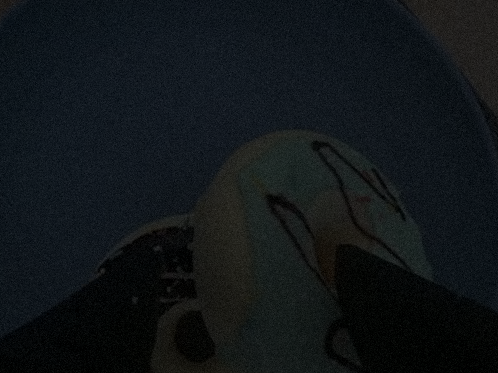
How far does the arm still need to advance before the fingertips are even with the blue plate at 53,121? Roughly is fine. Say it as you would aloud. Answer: Six centimetres
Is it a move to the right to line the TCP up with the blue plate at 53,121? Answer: No
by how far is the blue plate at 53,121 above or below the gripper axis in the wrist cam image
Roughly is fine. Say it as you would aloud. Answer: Two centimetres up
